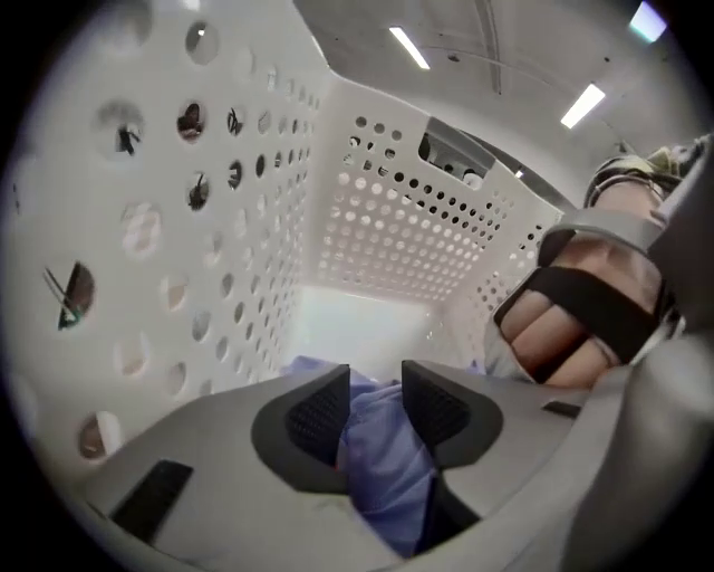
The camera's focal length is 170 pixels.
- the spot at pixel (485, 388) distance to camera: 6.0 centimetres.
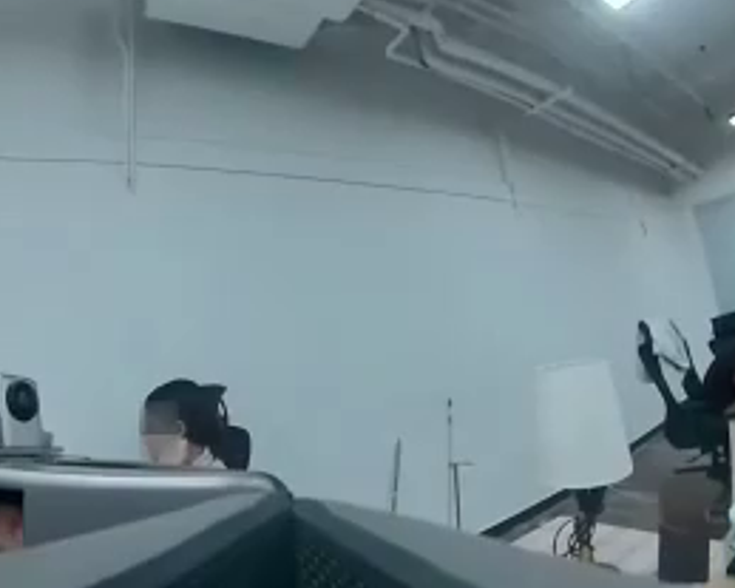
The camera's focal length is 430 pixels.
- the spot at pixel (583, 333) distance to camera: 314.4 centimetres.
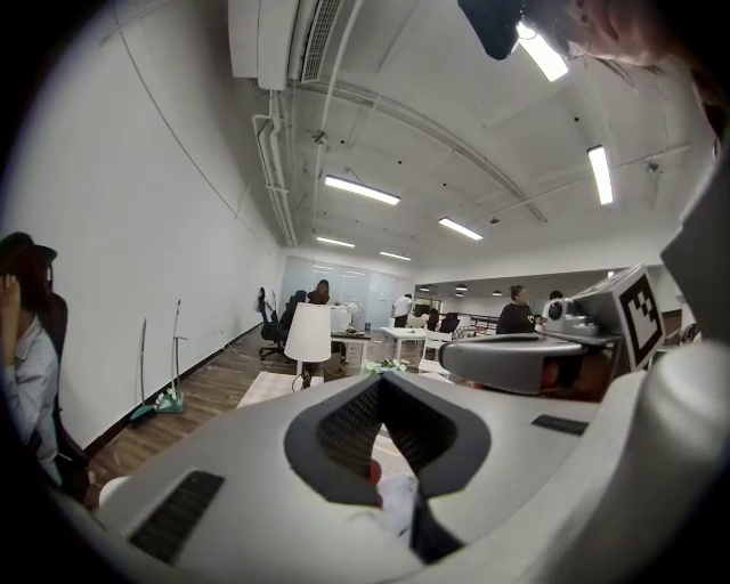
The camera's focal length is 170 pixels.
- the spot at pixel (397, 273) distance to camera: 615.8 centimetres.
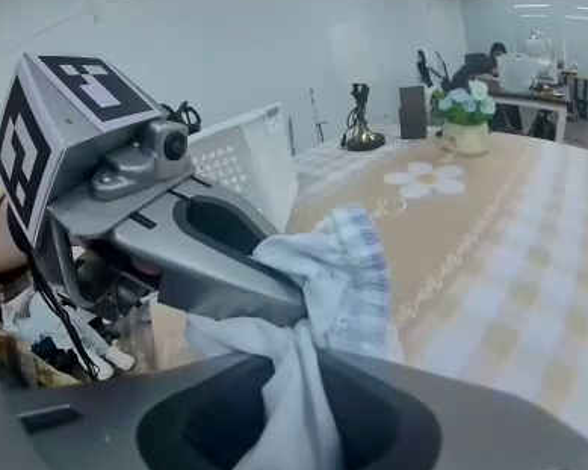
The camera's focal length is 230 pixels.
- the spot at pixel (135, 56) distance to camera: 111.5 centimetres.
